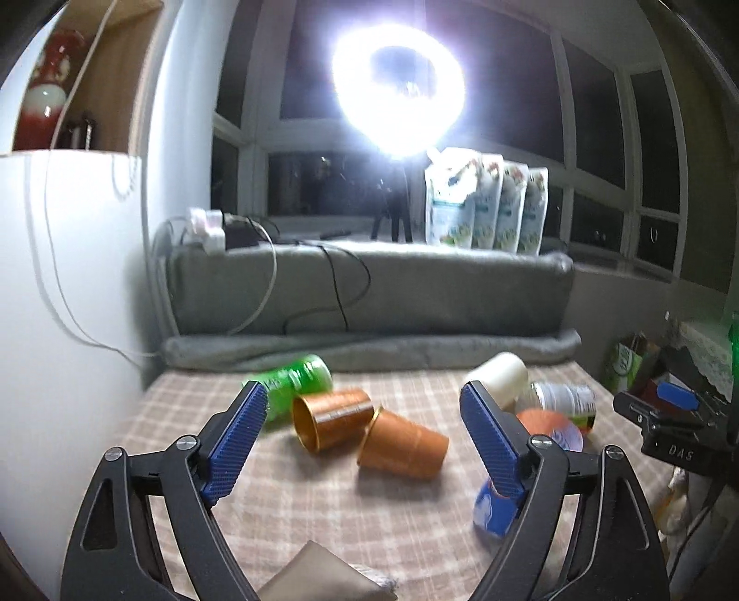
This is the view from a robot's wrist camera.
### How far back from the lens is the green can @ (295, 381) in centimetres? Roughly is fine. Say it as you would aloud.
Thirty-five centimetres

### How far does point (179, 169) lie from the point of view of this shot in centimetres? Roughly is fine. Say it as you would aloud.
Forty-nine centimetres

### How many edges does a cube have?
A cube has 12 edges.

### Camera-to-checked cloth @ (277, 499) range in centimetres? Roughly is fine. Say it as you would aloud.
Twenty-three centimetres

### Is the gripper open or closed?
It's open

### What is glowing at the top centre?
A ring light

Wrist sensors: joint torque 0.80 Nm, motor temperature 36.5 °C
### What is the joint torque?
The joint torque is 0.80 Nm.

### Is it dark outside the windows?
Yes, it's dark

